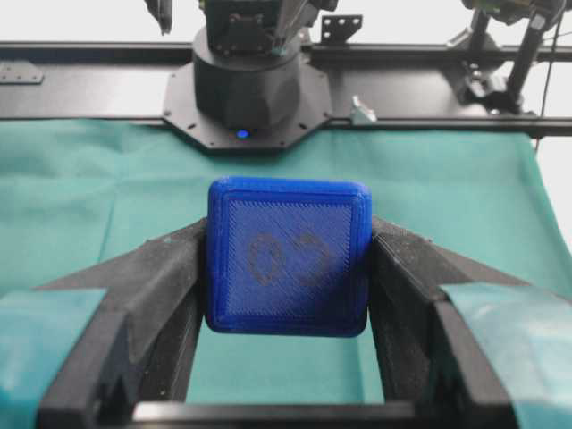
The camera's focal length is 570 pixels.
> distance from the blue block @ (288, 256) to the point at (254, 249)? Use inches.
0.4 inches.
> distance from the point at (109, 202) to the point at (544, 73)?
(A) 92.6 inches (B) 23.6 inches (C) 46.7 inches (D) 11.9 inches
(B) 23.6 inches
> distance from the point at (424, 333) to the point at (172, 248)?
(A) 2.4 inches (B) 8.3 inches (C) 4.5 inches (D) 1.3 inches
(A) 2.4 inches
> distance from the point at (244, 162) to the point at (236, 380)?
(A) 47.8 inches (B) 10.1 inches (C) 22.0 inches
(B) 10.1 inches
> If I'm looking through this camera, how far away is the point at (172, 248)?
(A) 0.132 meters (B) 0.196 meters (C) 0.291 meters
(A) 0.132 meters
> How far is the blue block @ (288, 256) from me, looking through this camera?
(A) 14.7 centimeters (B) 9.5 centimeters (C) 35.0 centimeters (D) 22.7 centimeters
(A) 14.7 centimeters
